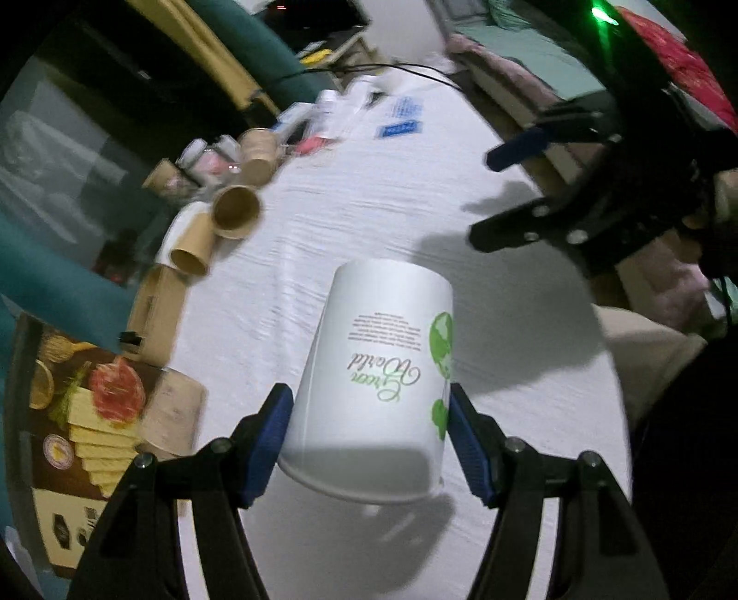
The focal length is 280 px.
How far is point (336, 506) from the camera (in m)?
0.18
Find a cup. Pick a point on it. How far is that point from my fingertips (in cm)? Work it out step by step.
Where the fingertips would meet: pixel (364, 388), depth ~ 13.1 cm
Cup: pixel (367, 423), depth ~ 8.2 cm
Ahead = object depth - fingertip depth = 8.2 - 13.1 = -4.9 cm
Right of the fingertips ~ 0.1 cm
Down from the fingertips ~ -0.2 cm
Distance = sqrt(ahead**2 + right**2 + down**2) = sqrt((-4.9)**2 + 0.1**2 + (-0.2)**2) = 4.9 cm
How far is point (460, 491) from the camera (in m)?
0.15
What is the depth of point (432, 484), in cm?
7.9
